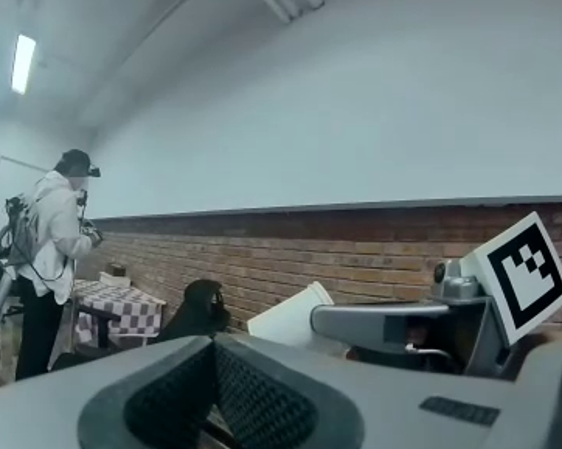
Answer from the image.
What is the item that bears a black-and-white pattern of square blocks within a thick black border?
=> A fiducial marker
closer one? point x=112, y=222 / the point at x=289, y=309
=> The point at x=289, y=309
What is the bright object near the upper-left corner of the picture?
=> A ceiling light
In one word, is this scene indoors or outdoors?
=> Indoors
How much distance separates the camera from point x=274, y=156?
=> 1.24 metres
